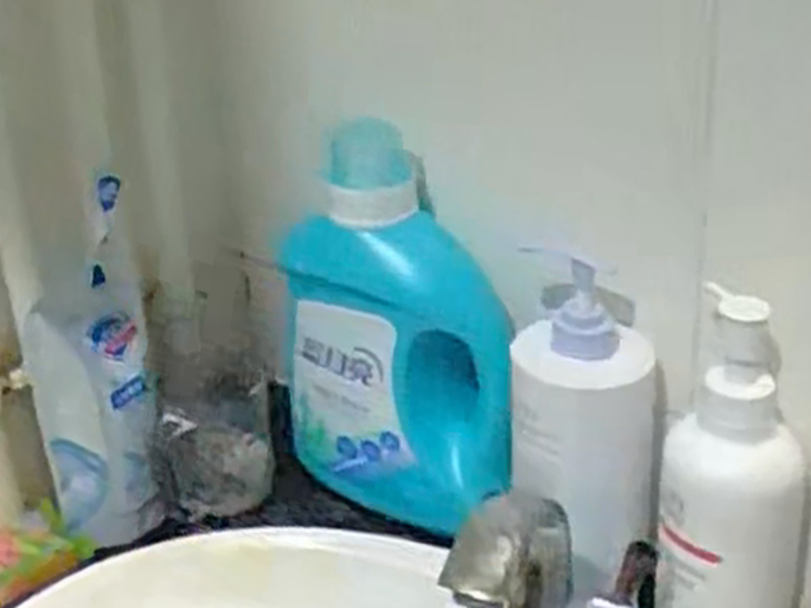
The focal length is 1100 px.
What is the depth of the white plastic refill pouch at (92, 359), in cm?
76.7
